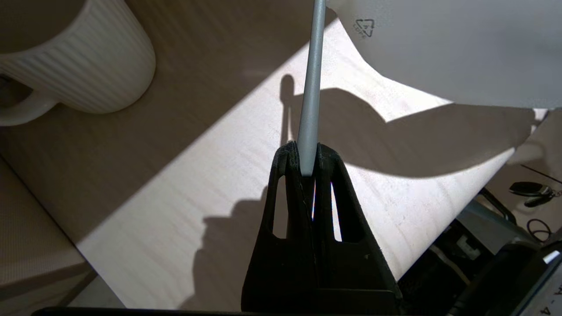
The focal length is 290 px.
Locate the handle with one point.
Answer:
[312, 75]

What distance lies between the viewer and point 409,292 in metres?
0.744

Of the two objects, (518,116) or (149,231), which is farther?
(518,116)

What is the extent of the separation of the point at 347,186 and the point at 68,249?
22.2 centimetres

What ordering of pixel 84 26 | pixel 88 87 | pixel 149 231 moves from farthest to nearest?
1. pixel 149 231
2. pixel 88 87
3. pixel 84 26

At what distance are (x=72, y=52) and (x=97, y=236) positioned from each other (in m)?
0.138

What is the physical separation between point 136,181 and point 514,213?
0.952 meters

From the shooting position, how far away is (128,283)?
218mm

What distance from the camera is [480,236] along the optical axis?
72.6cm

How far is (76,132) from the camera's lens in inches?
9.28

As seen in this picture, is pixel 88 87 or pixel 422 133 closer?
pixel 88 87

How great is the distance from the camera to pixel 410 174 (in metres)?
0.242

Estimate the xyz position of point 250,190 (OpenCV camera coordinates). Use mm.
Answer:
(-25, 23, 233)

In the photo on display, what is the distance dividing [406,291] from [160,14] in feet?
2.663

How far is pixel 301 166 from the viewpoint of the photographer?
122 mm

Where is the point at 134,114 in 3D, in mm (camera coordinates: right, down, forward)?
(-124, -40, 240)

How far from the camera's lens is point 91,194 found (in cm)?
22.8

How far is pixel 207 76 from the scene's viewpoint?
0.815 ft
